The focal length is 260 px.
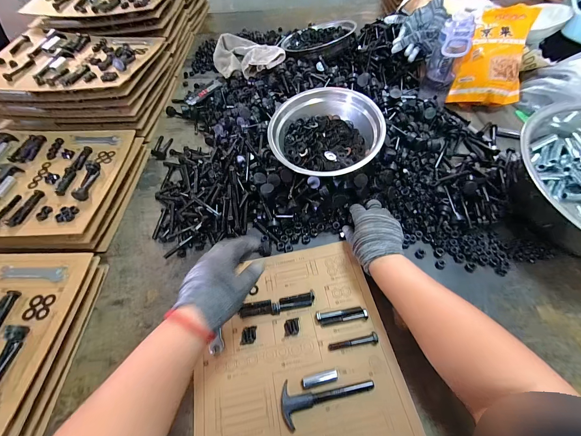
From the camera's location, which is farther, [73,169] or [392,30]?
[392,30]

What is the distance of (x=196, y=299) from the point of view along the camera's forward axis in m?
0.298

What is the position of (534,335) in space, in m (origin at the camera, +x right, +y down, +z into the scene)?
(0.383, 0.185, 0.409)

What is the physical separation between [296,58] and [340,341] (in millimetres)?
739

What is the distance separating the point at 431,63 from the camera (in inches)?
28.88

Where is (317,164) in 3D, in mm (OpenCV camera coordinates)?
(51, -100, 498)

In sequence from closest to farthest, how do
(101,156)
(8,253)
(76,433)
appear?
(76,433) < (8,253) < (101,156)

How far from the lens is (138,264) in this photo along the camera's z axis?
0.508 meters

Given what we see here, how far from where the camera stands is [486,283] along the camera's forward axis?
1.505ft

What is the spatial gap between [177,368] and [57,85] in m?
0.712

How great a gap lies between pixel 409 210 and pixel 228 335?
403 mm

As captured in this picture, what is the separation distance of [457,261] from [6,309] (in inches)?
29.66

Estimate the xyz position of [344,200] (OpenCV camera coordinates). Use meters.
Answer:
(0.106, -0.035, 0.521)

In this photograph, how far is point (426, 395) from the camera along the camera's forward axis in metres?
0.368

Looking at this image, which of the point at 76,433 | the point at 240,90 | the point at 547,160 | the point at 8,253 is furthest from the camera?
the point at 240,90

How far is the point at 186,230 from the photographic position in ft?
1.779

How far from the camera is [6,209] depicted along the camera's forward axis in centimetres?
51.4

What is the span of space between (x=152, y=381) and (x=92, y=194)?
43.7 centimetres

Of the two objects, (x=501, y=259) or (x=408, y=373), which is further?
(x=501, y=259)

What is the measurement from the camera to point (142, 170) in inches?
25.30

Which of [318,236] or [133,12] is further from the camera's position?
[133,12]

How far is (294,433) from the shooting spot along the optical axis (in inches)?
13.75
